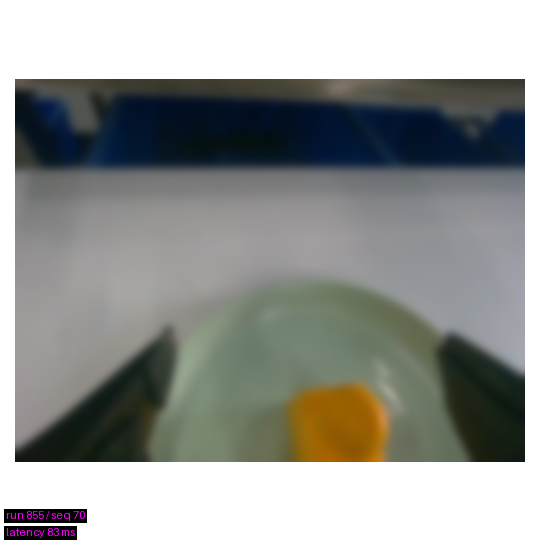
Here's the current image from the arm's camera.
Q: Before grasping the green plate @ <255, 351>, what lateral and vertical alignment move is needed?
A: 20 millimetres to the left, 56 millimetres down
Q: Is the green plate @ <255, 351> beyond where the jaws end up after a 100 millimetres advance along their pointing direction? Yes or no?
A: no
